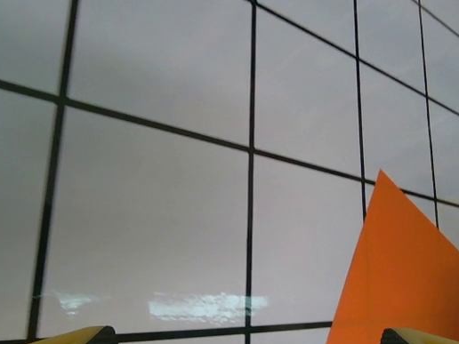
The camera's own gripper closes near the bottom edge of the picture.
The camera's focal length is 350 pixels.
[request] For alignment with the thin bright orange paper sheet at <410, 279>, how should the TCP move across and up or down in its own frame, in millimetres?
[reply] 128 millimetres to the right and 94 millimetres down
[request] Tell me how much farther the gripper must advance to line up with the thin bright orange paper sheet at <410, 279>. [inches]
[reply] 6.1 inches
